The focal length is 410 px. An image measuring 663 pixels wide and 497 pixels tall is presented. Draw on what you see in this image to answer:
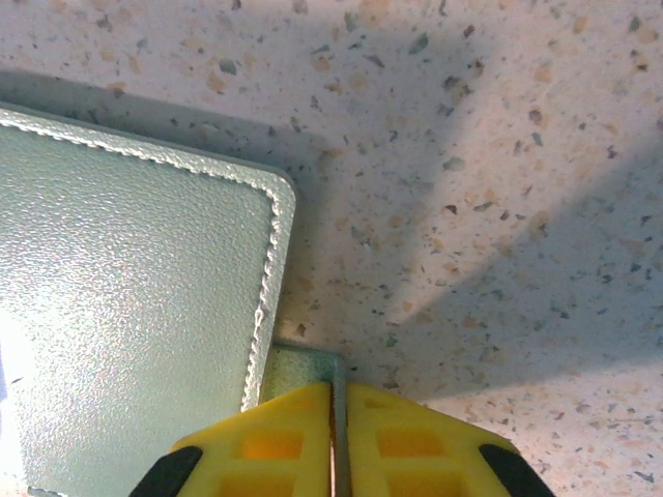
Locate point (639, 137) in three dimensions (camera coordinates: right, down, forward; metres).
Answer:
(0.051, -0.019, 0.067)

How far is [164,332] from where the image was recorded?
0.085 m

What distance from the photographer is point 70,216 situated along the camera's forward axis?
76 mm

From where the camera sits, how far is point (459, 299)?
82mm

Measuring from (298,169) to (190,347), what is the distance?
4.4 centimetres

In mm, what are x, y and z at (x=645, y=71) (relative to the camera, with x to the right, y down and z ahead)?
(49, -29, 63)

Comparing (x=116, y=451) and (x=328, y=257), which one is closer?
(x=328, y=257)

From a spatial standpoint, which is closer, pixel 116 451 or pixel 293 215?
pixel 293 215

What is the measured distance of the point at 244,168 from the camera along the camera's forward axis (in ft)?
0.235

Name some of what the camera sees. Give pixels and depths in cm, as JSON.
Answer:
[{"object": "stitched cover", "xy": [135, 299], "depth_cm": 8.2}]

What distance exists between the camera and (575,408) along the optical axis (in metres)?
0.090

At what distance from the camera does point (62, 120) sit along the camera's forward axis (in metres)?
0.072

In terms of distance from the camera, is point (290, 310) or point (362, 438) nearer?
point (362, 438)

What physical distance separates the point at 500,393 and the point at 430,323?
0.025 m

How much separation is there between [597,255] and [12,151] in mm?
108

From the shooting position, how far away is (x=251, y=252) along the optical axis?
7.6 cm

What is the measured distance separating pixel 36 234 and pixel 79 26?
0.039 m

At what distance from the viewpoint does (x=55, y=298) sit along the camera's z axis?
83mm
